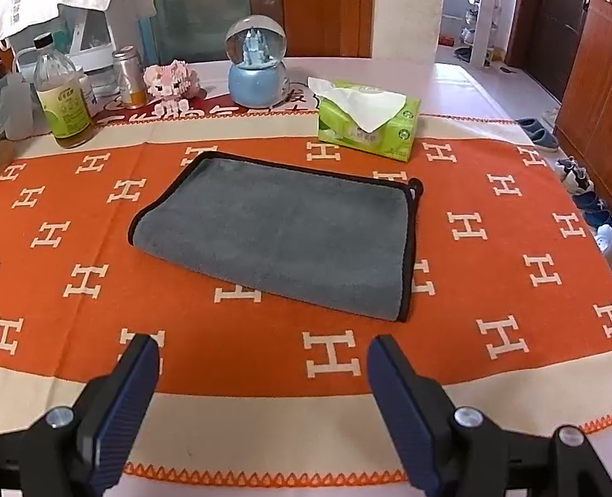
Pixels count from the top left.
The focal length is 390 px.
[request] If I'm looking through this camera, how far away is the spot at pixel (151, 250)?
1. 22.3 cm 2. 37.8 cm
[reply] 2
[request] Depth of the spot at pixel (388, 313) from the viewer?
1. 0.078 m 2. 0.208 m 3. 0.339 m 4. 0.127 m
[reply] 3
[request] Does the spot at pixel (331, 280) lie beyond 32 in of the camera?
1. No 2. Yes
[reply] 1
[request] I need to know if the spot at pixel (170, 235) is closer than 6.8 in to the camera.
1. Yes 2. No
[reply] 2
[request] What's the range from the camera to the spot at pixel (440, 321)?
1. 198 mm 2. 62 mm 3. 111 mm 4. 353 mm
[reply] 4
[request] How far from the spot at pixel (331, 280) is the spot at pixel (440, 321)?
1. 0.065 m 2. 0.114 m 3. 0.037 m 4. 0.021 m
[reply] 2
